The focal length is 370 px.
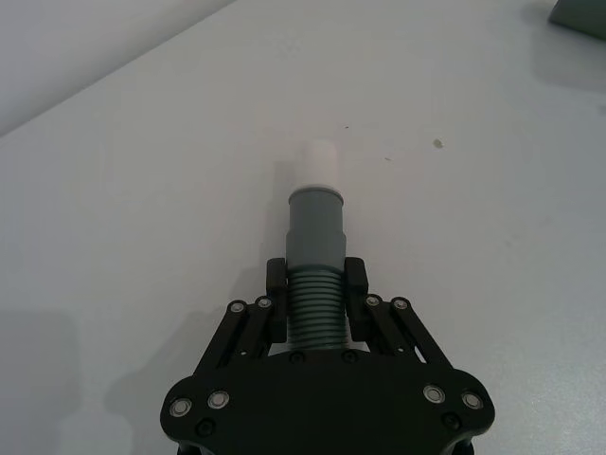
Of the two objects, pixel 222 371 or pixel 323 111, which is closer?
pixel 222 371

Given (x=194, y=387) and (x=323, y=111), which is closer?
(x=194, y=387)

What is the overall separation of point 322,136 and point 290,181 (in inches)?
1.40

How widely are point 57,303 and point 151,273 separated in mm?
44

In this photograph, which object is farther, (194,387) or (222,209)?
(222,209)

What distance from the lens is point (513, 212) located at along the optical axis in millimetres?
198

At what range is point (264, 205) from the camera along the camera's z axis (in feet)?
0.636

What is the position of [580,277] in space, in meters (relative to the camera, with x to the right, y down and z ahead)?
(0.138, 0.024, 0.183)

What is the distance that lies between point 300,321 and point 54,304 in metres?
0.118

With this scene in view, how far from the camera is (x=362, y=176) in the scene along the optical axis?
0.204 meters

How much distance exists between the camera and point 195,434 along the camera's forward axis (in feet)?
0.280

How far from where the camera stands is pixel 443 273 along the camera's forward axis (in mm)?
180

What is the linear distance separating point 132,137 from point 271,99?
85 millimetres

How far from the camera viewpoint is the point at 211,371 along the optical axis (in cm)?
10.4

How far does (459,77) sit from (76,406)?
0.896 feet

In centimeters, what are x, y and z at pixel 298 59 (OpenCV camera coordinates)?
(-0.2, -11.2, 24.6)

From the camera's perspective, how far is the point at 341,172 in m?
0.206

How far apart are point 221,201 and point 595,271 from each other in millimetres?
190

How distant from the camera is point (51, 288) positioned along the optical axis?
17.4 cm

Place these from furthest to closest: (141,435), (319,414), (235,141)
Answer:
(235,141) → (141,435) → (319,414)

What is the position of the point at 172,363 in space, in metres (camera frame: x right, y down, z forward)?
(-0.056, 0.058, 0.159)

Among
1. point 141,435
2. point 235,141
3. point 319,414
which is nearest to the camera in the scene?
point 319,414

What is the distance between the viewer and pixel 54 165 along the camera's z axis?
204mm
